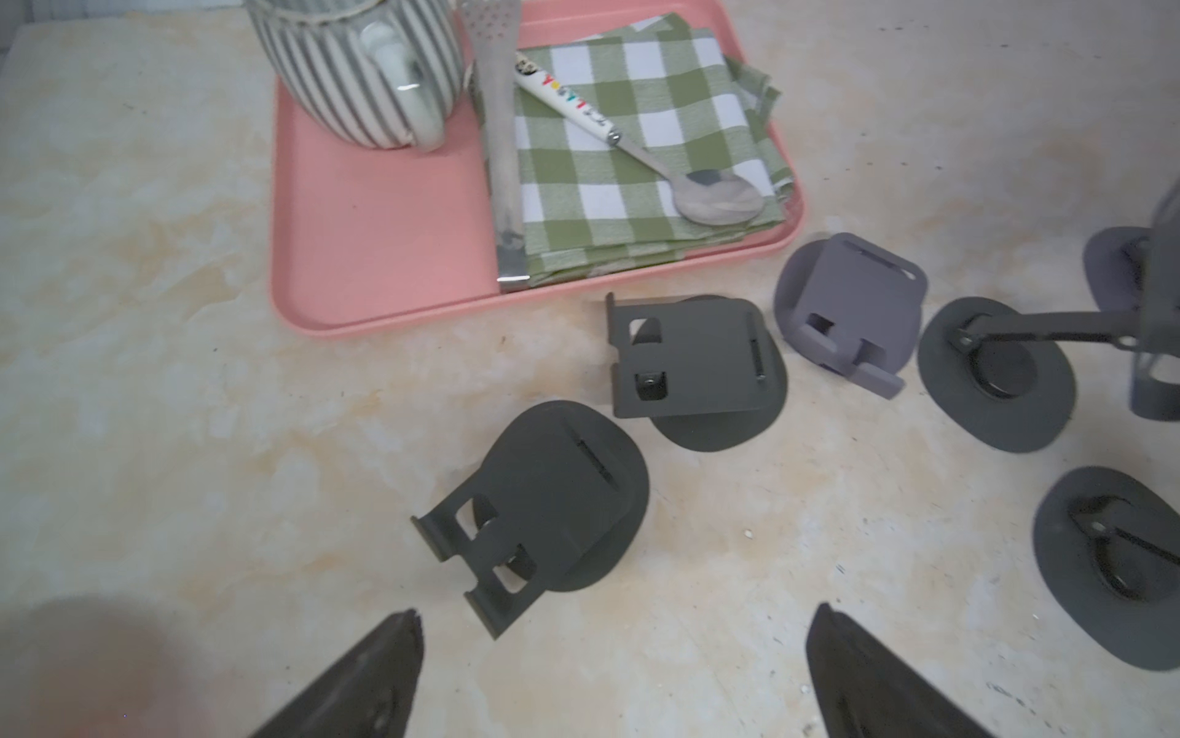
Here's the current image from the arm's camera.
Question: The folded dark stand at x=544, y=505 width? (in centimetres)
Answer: 9.2 centimetres

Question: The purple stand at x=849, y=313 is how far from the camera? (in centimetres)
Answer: 21.7 centimetres

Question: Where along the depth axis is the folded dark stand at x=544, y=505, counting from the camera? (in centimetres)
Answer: 18.5 centimetres

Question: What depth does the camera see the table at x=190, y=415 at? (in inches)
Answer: 8.2 inches

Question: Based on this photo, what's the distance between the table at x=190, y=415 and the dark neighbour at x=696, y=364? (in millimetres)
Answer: 255 millimetres

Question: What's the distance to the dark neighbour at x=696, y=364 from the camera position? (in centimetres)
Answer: 20.4 centimetres

